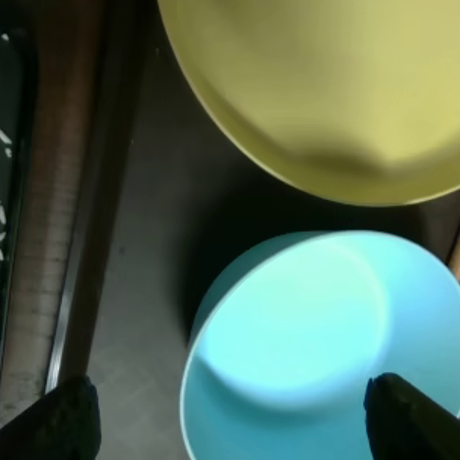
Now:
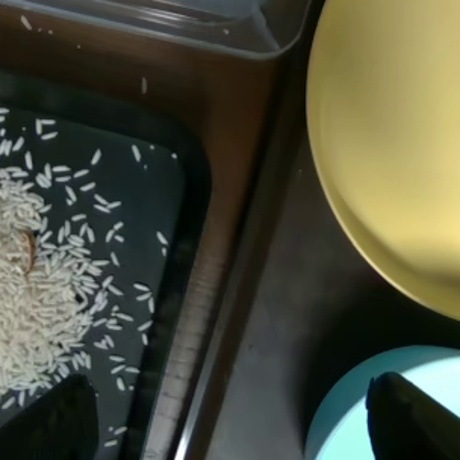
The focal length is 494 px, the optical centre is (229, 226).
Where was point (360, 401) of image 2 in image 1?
[233, 290]
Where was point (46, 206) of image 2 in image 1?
out of view
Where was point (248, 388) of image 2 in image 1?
[124, 294]
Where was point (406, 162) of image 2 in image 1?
[272, 37]
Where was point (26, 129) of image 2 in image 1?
out of view
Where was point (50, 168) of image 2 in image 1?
out of view
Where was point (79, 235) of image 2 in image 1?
out of view
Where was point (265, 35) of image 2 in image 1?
out of view
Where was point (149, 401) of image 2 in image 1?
[14, 321]
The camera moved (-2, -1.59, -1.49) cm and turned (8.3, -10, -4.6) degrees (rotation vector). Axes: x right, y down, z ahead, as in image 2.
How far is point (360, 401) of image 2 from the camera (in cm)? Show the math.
In image 1: (233, 290)
Lens distortion: small
Without the rotation = (233, 290) rotated by (-8.3, 10, 4.6) degrees = (313, 370)
Disparity in x = 313 - 360 = -47 px
Pixels from centre = 313 - 229 = 84 px
Depth = (focal length * move right - pixels from centre * move ahead) / disparity = (494 * (-2) - 84 * (-1.49)) / (-47) = (-988 - (-125.16)) / (-47) = -862.84 / (-47) = 18.4 cm
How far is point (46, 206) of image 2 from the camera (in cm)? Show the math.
In image 1: out of view, so can't triangulate
Depth by eye ≈ 20.4 cm
